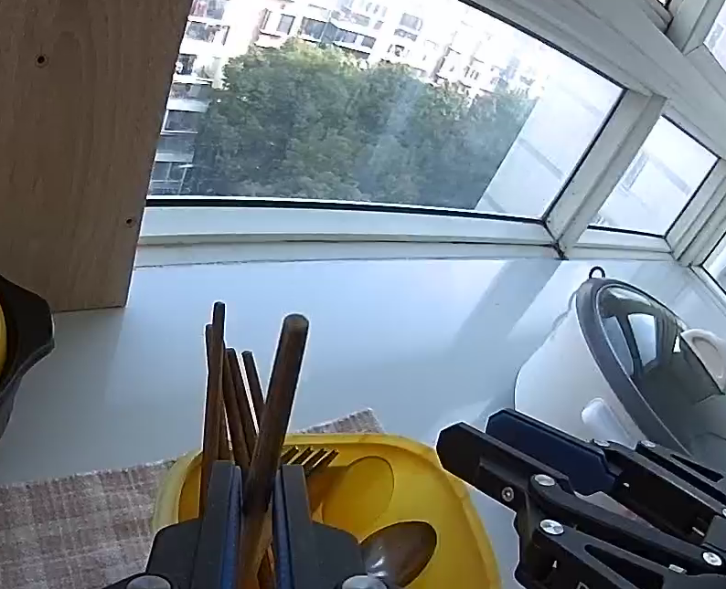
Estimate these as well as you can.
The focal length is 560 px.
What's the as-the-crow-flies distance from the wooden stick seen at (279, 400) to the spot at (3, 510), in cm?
Approximately 27.0 cm.
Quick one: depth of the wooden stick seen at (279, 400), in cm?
Approximately 11.3 cm.
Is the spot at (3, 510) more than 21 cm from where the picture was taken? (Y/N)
Y
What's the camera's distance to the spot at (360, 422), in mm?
I'd say 452 mm.
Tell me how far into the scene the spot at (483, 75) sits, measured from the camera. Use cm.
Its depth is about 64.8 cm.
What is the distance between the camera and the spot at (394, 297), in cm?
Around 63.2 cm.
